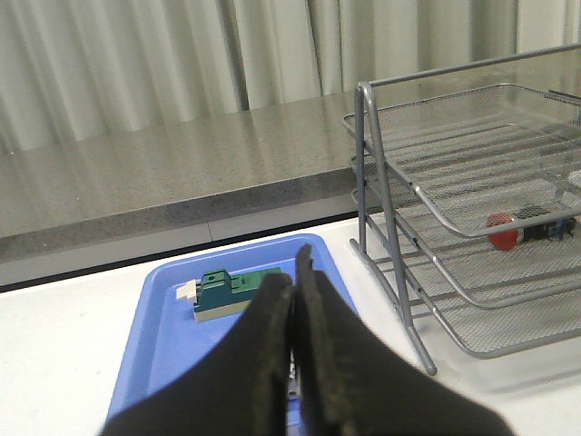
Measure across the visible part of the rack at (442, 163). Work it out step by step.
Actual span ≈ 24.9 cm
Edges: (359, 227), (560, 227)
Span in pixels = 560 - 359 = 201 px
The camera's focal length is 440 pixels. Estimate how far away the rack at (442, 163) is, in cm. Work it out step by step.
Depth = focal length * actual span / span in pixels = 440 * 24.9 / 201 = 54.5 cm
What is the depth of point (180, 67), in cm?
121.4
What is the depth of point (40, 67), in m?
1.199
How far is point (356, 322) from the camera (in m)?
0.086
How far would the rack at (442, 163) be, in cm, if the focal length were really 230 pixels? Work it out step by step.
Depth = focal length * actual span / span in pixels = 230 * 24.9 / 201 = 28.5 cm
